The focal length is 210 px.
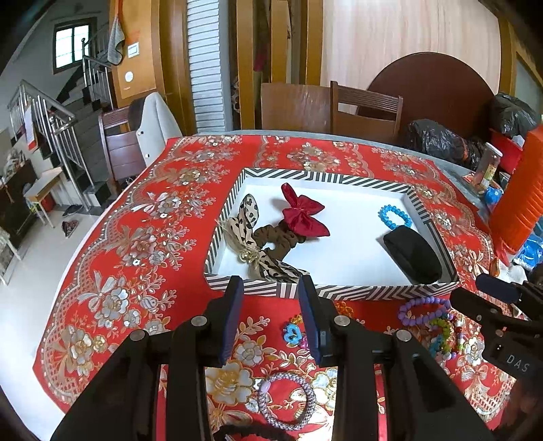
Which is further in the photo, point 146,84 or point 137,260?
point 146,84

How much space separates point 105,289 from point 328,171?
0.478 m

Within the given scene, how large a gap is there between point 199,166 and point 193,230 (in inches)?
8.80

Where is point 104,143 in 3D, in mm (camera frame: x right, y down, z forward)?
(-912, -459, 791)

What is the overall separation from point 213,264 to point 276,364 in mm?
132

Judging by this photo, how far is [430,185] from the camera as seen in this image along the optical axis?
43.3 centimetres

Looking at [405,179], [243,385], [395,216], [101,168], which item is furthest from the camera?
[101,168]

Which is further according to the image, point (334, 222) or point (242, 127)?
point (242, 127)

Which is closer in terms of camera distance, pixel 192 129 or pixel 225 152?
pixel 225 152

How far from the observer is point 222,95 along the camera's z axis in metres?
0.962

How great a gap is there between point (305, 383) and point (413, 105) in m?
1.304

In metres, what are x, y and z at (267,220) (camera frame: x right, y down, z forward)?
(-0.007, -0.012, 0.322)

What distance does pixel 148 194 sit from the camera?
385 mm

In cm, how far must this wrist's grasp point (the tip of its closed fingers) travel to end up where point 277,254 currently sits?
12.7

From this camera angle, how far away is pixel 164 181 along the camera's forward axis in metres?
0.419

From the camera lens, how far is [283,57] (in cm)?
79.6

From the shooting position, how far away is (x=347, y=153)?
1.720 feet

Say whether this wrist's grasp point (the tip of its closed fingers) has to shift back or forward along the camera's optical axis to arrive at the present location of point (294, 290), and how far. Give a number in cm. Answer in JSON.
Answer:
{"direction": "forward", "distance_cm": 7.9}

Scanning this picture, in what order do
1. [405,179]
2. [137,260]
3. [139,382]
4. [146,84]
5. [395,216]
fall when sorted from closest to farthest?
[139,382], [137,260], [395,216], [405,179], [146,84]

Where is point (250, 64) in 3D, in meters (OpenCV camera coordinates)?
(-0.112, -0.844, 0.829)

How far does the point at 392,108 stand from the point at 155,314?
3.900 feet

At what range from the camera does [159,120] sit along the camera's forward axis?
0.761m

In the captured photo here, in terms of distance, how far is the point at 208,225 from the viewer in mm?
317

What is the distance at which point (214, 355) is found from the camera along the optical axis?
2.40 inches

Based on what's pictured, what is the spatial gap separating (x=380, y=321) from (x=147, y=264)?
0.317 m

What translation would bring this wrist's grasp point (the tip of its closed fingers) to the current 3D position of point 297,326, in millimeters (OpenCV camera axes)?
(25, 62, 59)

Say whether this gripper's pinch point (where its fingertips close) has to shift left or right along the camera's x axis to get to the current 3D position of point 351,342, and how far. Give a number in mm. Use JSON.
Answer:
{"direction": "right", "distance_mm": 28}
